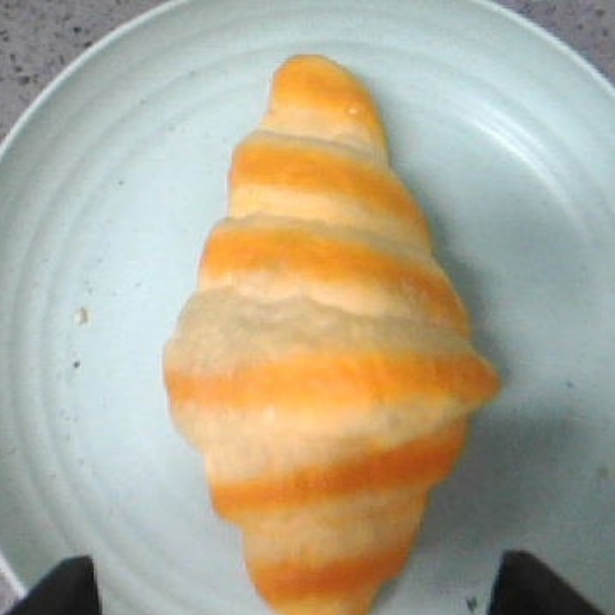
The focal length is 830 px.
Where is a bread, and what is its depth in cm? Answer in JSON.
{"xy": [326, 375], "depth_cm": 19.1}
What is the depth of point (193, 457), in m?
0.24
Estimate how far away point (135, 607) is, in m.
0.23
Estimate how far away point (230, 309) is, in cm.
19.8
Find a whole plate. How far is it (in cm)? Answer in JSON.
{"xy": [568, 237], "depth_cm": 24.2}
